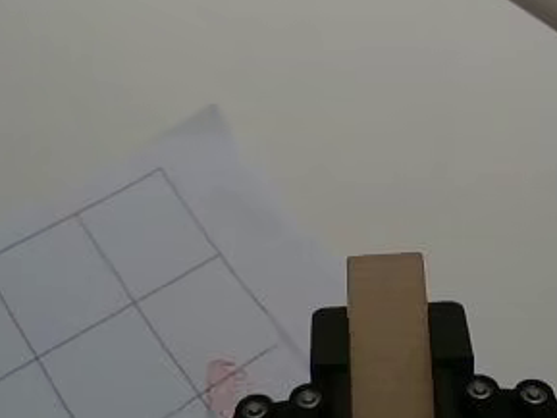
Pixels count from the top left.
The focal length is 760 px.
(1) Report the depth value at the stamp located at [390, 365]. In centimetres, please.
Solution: About 16.5 cm
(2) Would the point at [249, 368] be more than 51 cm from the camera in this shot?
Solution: No
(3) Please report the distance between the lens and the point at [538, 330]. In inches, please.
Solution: About 10.2 in
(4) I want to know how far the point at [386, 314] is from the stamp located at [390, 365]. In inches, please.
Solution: About 0.4 in
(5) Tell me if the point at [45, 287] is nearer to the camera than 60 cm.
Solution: Yes
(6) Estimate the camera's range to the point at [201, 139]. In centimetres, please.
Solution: About 29.1 cm
